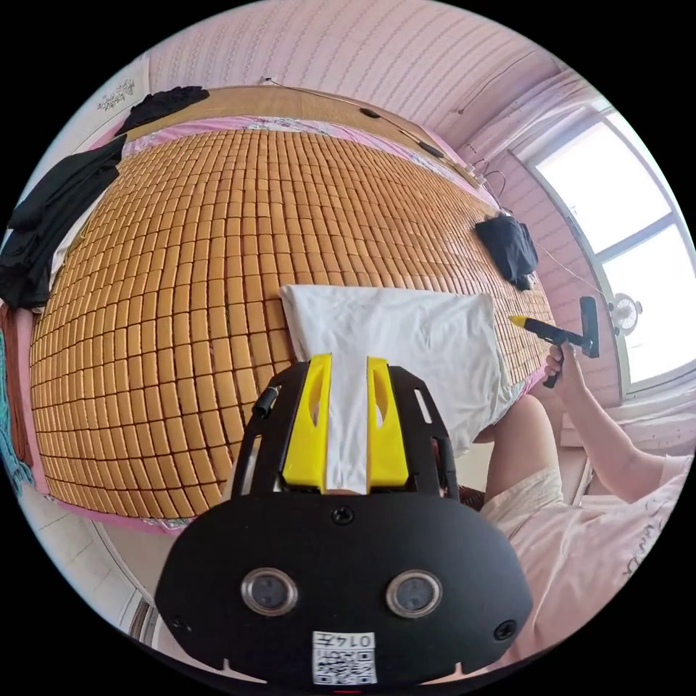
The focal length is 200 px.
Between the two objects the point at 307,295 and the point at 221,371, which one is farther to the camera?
the point at 307,295

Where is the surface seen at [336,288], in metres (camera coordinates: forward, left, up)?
(0.298, 0.019, 0.101)

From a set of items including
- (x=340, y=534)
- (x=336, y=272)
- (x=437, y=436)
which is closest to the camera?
(x=340, y=534)

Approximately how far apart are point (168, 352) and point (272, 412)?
232mm

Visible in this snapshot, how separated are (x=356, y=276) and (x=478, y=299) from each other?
12.86 inches

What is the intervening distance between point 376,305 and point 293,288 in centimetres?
13.1

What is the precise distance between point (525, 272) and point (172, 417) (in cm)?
111.5

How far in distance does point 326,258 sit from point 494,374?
450mm

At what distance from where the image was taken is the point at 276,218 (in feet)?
0.99

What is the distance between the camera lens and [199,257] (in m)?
0.24

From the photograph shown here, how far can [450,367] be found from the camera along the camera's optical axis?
1.240 ft

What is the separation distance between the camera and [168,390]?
0.19 meters

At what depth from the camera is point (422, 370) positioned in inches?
13.51

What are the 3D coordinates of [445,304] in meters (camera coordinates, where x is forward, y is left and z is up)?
(0.415, -0.211, 0.111)

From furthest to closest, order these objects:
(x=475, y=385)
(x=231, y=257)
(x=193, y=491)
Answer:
(x=475, y=385) > (x=231, y=257) > (x=193, y=491)

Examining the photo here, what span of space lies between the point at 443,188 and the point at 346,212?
616mm

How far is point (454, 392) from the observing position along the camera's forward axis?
1.201 ft

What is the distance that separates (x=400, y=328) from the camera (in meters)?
0.34

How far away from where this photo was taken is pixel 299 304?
0.850 ft

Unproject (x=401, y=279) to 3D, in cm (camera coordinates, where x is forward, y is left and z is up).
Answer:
(38.2, -10.2, 14.9)

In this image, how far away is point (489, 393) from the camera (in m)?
0.41

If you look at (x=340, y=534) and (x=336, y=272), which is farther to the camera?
(x=336, y=272)
